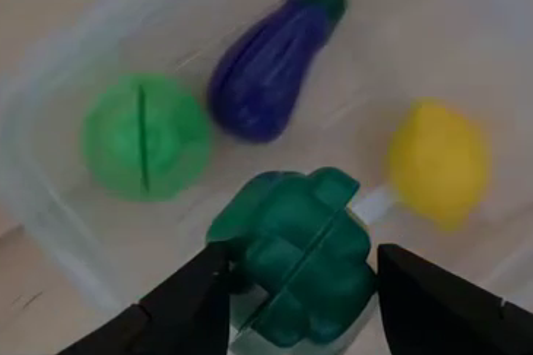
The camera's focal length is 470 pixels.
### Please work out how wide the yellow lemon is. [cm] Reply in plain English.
The yellow lemon measures 4.5 cm across.

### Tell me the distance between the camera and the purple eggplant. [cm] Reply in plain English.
The picture puts the purple eggplant at a depth of 17.7 cm.

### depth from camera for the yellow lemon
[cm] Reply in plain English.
In this image, the depth of the yellow lemon is roughly 19.0 cm.

